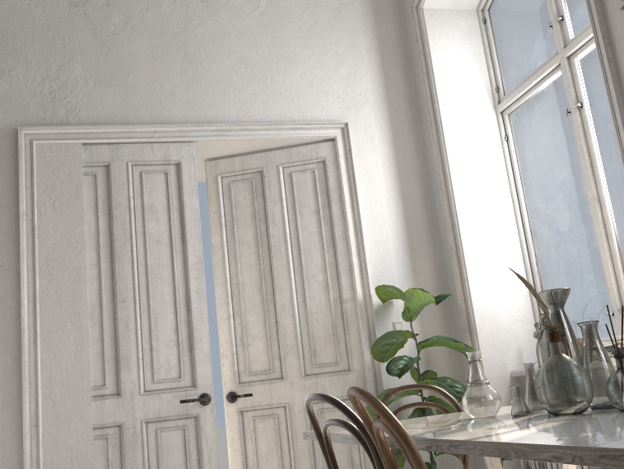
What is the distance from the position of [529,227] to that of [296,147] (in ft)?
6.01

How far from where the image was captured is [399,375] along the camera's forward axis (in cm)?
469

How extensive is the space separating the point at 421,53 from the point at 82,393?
3.47 m

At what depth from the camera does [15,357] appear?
466 cm

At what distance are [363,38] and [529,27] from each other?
4.40 feet

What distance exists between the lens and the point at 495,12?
5565mm

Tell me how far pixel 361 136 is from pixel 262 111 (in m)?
0.79

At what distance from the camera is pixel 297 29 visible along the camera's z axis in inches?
225

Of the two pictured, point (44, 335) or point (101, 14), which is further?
point (101, 14)

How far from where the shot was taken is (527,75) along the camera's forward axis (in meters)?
5.19

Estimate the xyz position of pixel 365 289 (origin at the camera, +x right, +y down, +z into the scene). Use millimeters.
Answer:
(386, 400, 5323)

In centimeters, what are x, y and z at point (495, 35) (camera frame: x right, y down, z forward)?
(141, -153, 557)

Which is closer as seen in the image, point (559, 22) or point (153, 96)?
point (559, 22)

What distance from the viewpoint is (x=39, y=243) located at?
4.86 meters

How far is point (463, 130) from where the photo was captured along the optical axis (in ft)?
17.9

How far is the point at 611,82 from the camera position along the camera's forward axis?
140 inches

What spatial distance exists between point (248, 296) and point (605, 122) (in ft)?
8.97

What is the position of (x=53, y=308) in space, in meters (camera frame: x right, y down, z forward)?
(-1.70, 0.48, 4.78)

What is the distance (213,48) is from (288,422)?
2.82 metres

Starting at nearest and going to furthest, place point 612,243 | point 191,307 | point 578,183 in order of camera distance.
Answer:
point 612,243 → point 578,183 → point 191,307

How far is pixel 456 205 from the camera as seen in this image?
5.27 metres

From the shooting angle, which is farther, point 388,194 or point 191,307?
point 388,194

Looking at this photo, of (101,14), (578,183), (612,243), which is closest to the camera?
(612,243)
